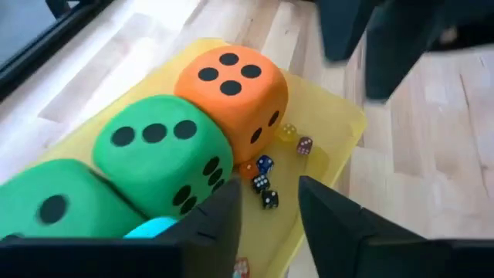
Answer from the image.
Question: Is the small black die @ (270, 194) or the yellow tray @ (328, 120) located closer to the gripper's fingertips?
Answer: The small black die

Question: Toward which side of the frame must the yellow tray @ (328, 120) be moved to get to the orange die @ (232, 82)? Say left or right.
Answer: Left

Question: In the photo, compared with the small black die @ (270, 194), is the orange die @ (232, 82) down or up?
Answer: Up

